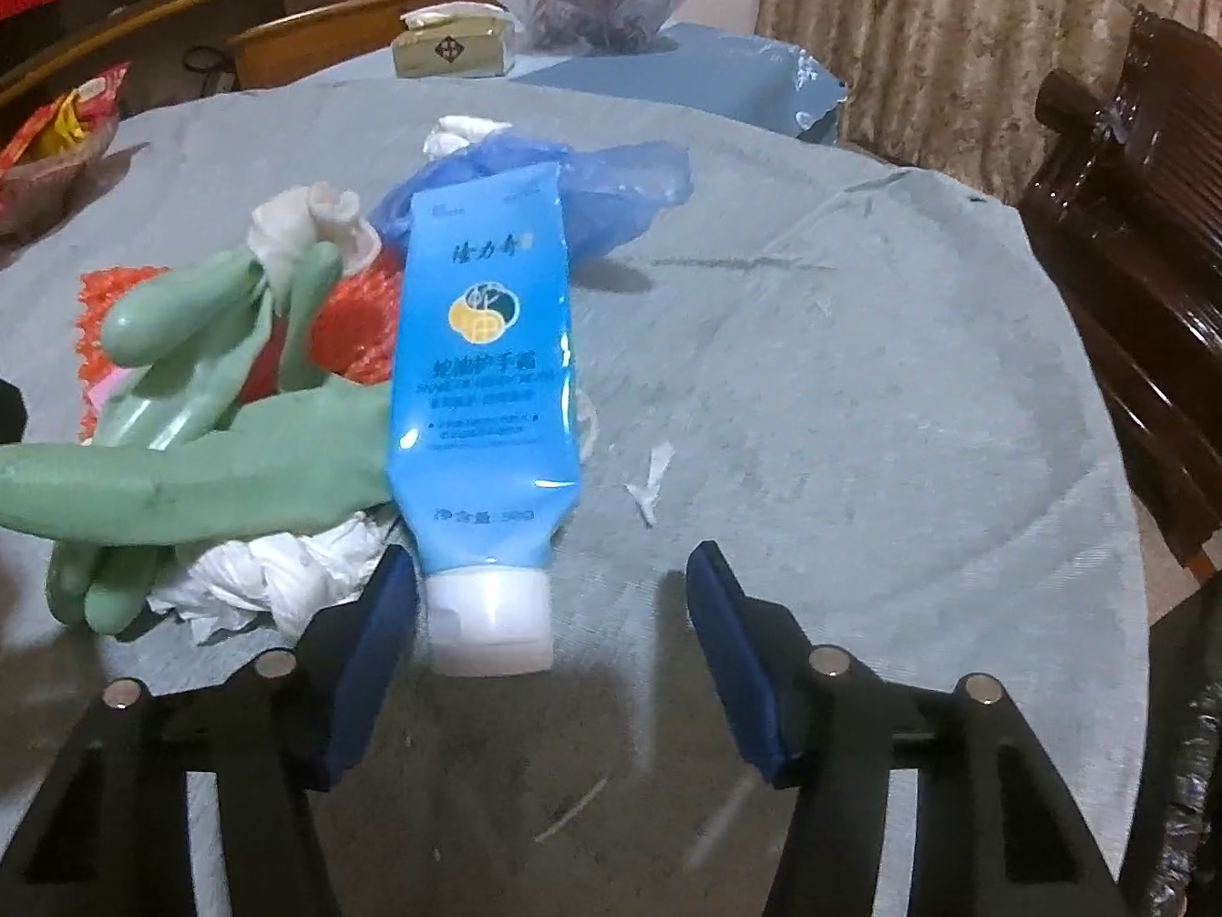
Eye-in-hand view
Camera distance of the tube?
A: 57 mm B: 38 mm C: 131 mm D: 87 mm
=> C: 131 mm
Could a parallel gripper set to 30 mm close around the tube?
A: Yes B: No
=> B: No
